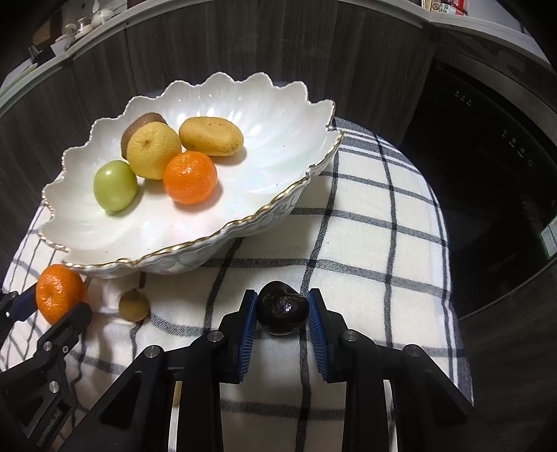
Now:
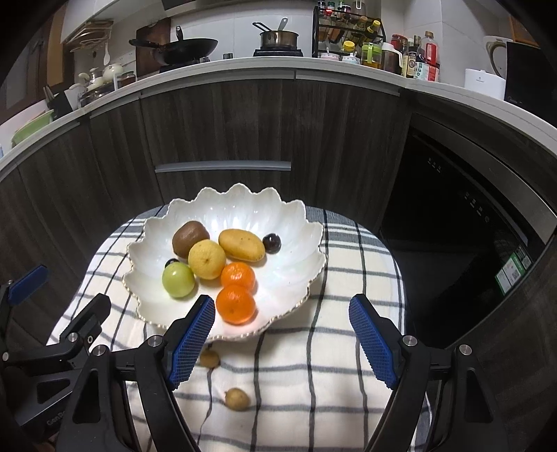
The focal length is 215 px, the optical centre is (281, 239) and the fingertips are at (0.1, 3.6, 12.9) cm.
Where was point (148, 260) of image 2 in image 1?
[86, 167]
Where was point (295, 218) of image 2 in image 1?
[292, 103]
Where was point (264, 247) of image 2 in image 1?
[243, 136]
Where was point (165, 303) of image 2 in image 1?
[94, 222]
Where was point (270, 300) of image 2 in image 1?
[239, 209]
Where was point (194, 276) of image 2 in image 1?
[136, 179]
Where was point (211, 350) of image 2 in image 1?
[139, 293]
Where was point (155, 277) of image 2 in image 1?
[89, 187]
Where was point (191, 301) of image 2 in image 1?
[128, 216]
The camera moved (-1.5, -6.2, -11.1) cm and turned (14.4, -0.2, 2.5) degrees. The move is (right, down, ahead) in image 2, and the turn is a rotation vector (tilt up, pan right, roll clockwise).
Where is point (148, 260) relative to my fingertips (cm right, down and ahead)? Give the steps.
Same point in image 1: (86, 167)
Lens distortion: too large to triangulate
Estimated depth ~ 28.7 cm
Right of the camera ~ -20.6 cm
Down from the camera ~ 3.3 cm
Offset = (right, down, depth) - fingertips = (-20.6, 3.3, 28.7) - (0.1, 3.6, 12.9) = (-20.7, -0.3, 15.8) cm
Between the fingers? no
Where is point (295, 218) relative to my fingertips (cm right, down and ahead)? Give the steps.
Same point in image 1: (292, 103)
Lens distortion: too large to triangulate
Estimated depth ~ 34.0 cm
Right of the camera = (x - centre x) * depth / focal length = (295 - 281) * 34.0 / 215 = 2.2 cm
Down from the camera = (y - centre y) * depth / focal length = (218 - 239) * 34.0 / 215 = -3.3 cm
Offset = (right, down, depth) - fingertips = (2.2, -3.3, 34.0) - (0.1, 3.6, 12.9) = (2.1, -6.9, 21.1) cm
Between the fingers? no
